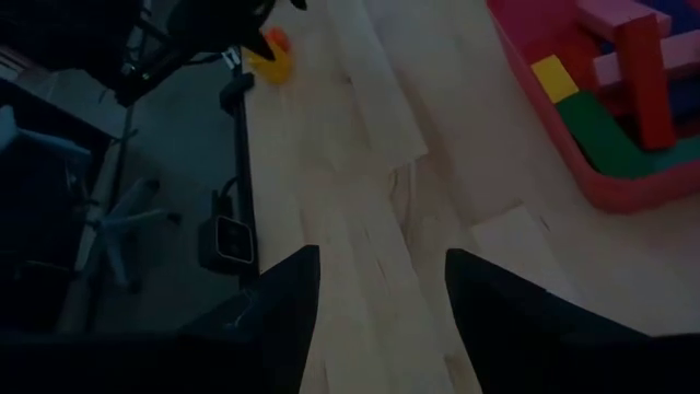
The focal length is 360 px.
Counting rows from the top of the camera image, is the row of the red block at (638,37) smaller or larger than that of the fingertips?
Smaller.
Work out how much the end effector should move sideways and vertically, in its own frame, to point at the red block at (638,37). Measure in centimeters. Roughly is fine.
Right 15 cm / up 7 cm.
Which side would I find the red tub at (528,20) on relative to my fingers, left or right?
Right.
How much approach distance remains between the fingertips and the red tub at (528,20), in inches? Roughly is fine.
Approx. 9 in.
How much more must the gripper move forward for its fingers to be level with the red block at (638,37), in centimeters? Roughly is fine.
Approx. 12 cm.
